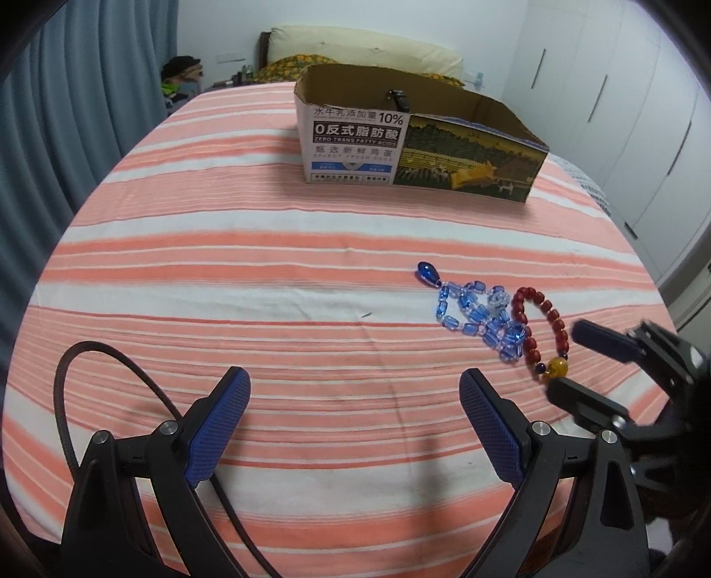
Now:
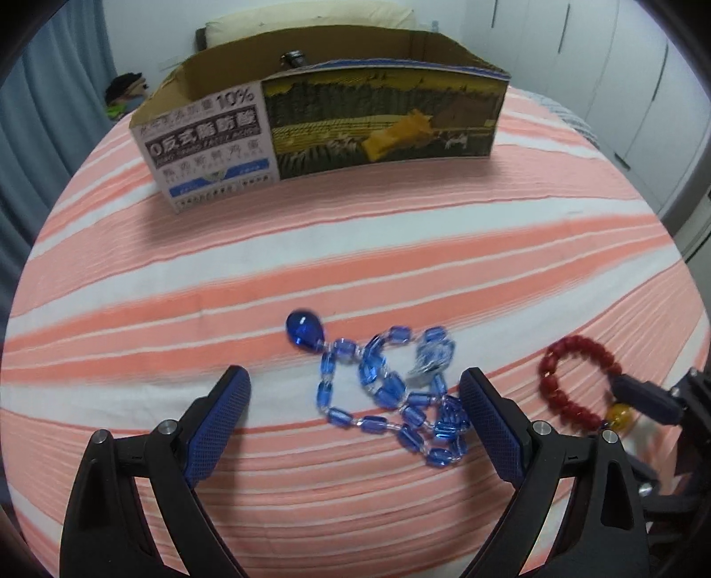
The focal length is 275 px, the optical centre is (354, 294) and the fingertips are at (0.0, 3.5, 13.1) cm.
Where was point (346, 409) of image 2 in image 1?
[455, 318]
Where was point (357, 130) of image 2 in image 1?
[451, 165]
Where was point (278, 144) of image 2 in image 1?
[402, 159]
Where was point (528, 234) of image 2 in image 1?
[546, 256]
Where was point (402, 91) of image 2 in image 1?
[484, 147]
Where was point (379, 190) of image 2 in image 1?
[457, 208]
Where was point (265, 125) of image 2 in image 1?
[401, 143]
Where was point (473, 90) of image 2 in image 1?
[525, 155]
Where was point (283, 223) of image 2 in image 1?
[400, 211]
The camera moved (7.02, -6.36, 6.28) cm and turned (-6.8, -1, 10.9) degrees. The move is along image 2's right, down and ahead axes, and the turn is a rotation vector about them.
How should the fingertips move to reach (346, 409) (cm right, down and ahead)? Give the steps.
Same point in image 1: (455, 318)
Lens distortion: small
Without the rotation = (455, 318) rotated by (6.8, 1, -10.9) degrees = (460, 265)
Shift in y = 265 - 409 = -144 px
Pixels from centre = 265 - 294 = -29 px
Depth = (focal length * move down - pixels from centre * move ahead) / shift = (275 * (-6.36) - (-29) * 6.28) / (-144) = (-1749 - (-182.12)) / (-144) = -1566.88 / (-144) = 10.9 cm
Right of the camera ≈ -0.3 cm
Down from the camera ≈ 4.8 cm
From the fingertips = (right, down, depth) - fingertips = (-0.3, 4.8, 10.9) - (0.0, 3.5, 13.1) = (-0.3, 1.3, -2.2) cm
Would closing now pinch that exact spot? yes
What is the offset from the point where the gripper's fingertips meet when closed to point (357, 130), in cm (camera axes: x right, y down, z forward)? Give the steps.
Same point in image 1: (451, 165)
Lens distortion: too large to triangulate
Depth ≈ 15.9 cm
Right of the camera ≈ 0.2 cm
Down from the camera ≈ -10.9 cm
From the fingertips = (right, down, depth) - fingertips = (0.2, -10.9, 15.9) - (0.0, 3.5, 13.1) = (0.2, -14.4, 2.8) cm
Would closing now pinch that exact spot? no
